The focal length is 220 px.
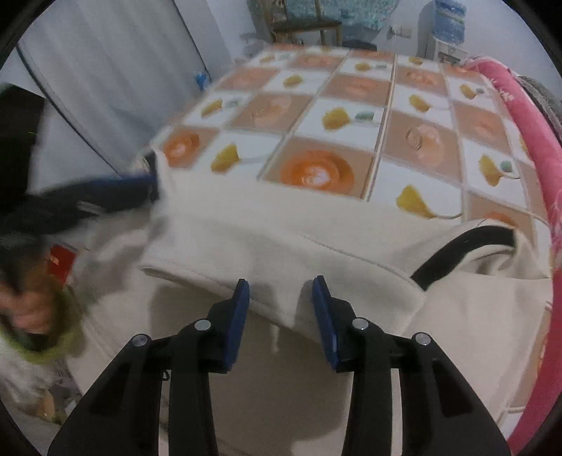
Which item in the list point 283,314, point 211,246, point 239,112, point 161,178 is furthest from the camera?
point 239,112

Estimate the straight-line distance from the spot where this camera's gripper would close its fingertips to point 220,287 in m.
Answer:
0.040

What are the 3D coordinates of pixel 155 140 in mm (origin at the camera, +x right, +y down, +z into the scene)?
(-205, -153, 294)

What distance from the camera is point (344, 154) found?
196mm

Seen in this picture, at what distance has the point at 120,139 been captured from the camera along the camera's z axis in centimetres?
93.0

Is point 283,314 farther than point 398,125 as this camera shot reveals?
No

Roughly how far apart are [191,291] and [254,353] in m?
0.067

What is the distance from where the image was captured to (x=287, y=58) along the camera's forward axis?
335 mm

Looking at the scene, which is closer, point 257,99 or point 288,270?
point 288,270

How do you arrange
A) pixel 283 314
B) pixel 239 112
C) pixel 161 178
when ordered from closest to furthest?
pixel 283 314
pixel 161 178
pixel 239 112

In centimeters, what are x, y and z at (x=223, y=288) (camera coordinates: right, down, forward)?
(-3.6, 3.7, 13.3)

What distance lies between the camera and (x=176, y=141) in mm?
273

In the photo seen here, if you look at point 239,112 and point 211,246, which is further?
point 239,112

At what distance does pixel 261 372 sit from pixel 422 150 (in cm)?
24.9

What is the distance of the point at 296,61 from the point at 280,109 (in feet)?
0.614

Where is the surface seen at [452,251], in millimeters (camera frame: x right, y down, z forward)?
(110, 12, 104)

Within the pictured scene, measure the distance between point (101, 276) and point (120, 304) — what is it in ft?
0.172

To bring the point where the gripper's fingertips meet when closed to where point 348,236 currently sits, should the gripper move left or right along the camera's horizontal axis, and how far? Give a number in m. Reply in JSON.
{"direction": "right", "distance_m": 0.046}

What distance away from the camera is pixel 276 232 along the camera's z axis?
0.465 ft

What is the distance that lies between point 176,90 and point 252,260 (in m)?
1.511

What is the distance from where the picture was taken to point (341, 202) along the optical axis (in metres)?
0.155

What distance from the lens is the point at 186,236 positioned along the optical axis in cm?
15.6

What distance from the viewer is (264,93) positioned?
282 millimetres

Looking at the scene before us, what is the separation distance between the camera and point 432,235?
0.408 feet

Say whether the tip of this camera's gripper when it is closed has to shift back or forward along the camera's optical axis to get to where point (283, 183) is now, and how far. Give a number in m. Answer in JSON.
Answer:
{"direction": "forward", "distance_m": 0.068}

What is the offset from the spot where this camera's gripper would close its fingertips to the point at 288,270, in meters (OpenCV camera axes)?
(0.004, -0.013, 0.001)

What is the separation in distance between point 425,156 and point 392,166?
48mm
